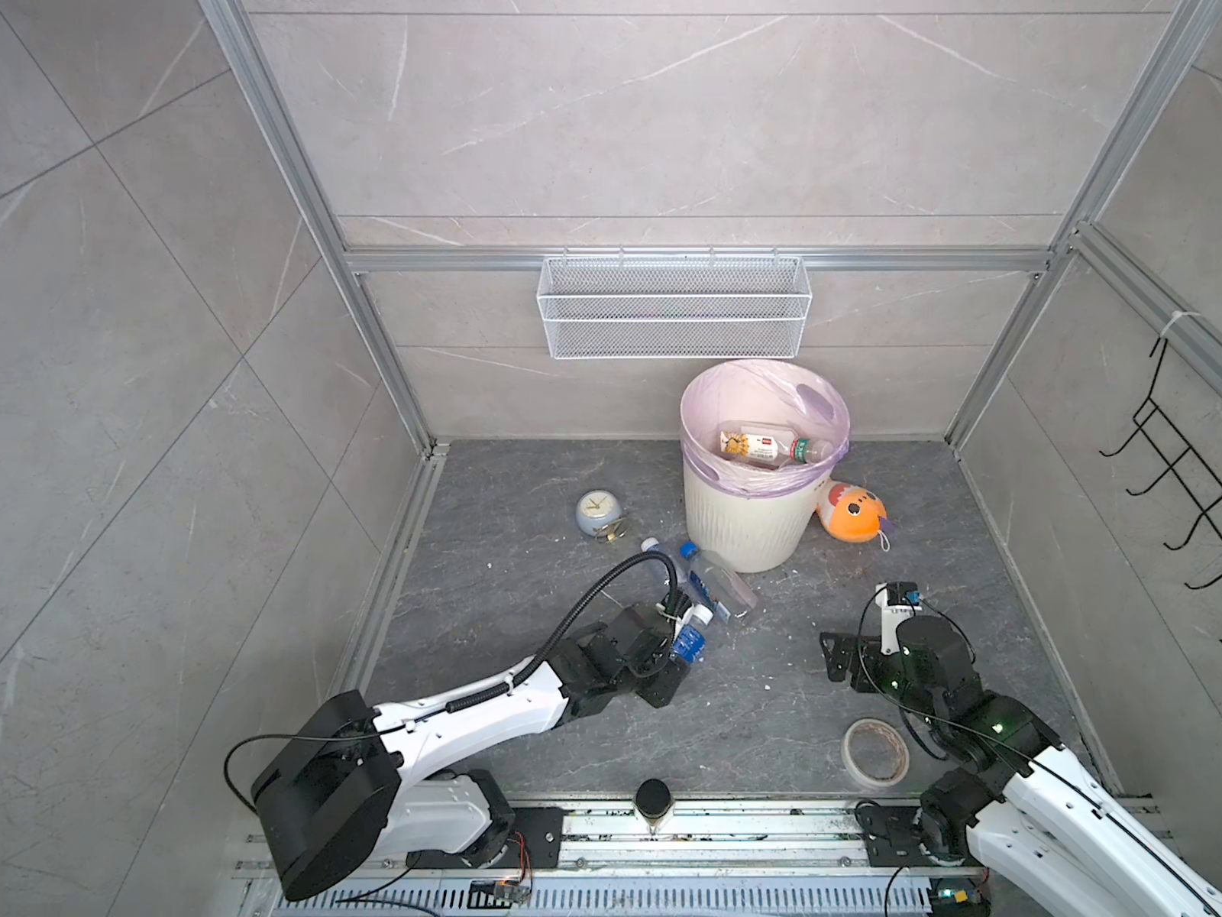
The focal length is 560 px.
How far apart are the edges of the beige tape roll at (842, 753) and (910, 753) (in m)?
0.100
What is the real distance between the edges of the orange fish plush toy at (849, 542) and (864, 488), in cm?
10.0
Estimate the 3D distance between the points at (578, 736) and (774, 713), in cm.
30.0
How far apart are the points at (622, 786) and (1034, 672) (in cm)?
68.3
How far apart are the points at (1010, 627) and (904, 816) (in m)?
0.387
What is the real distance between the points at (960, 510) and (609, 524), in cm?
69.9
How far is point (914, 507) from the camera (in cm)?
111.7
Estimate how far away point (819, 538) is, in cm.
106.4
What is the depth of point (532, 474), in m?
1.171
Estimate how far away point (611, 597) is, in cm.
98.7
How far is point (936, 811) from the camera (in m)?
0.665
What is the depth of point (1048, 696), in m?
0.884
